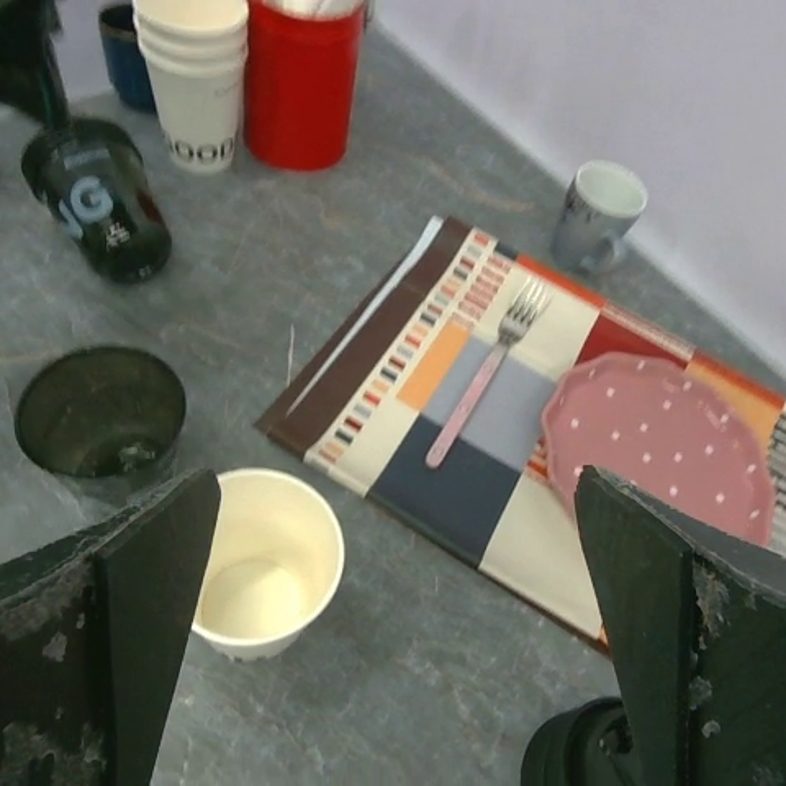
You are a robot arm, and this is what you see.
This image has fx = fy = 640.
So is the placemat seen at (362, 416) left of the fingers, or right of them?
left

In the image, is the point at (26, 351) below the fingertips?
no

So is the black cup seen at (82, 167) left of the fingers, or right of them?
left

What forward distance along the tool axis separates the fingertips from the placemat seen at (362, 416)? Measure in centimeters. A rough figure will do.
23cm

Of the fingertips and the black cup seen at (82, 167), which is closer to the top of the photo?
the black cup seen at (82, 167)

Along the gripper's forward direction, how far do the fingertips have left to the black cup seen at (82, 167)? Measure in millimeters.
356mm

